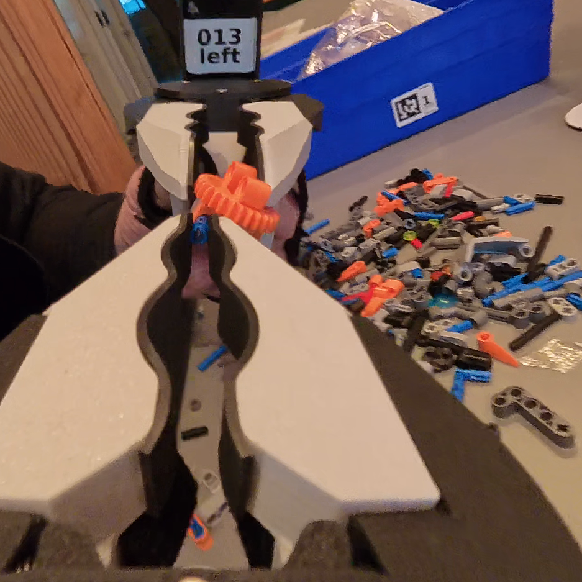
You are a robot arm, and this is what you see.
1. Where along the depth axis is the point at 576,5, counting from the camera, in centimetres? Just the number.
67.8
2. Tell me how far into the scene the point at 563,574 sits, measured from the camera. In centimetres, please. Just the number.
6.5
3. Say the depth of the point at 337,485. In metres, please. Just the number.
0.069
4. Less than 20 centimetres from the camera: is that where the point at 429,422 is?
yes
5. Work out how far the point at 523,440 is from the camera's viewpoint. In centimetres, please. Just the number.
23.8
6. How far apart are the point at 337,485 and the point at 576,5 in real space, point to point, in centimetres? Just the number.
79.1
